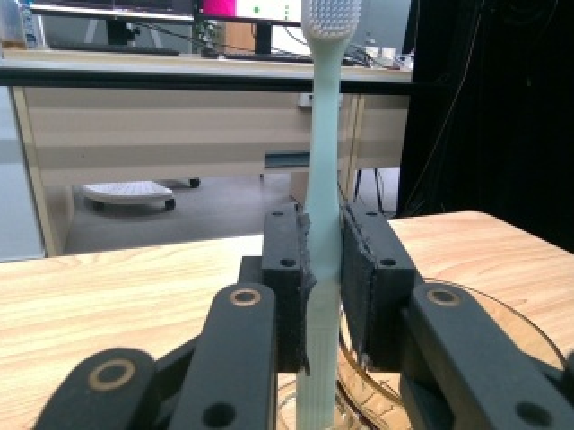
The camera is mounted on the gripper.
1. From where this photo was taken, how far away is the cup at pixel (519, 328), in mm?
The camera is 149 millimeters from the cup at pixel (519, 328).
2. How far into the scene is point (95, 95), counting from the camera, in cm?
Depth: 127 centimeters.
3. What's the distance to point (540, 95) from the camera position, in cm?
Estimated at 123 centimeters.
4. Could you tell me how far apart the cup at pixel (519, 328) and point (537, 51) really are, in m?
1.40 meters
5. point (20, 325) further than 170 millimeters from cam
yes
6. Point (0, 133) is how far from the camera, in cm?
Point (0, 133) sits about 120 centimeters away.
